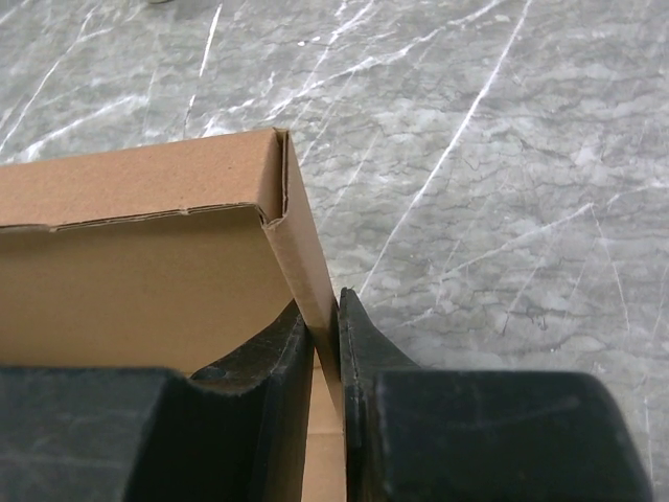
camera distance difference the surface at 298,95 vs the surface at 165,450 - 23.3 cm
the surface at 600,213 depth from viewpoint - 22.2 cm
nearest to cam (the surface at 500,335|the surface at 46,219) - the surface at 46,219
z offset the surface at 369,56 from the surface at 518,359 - 6.0 cm
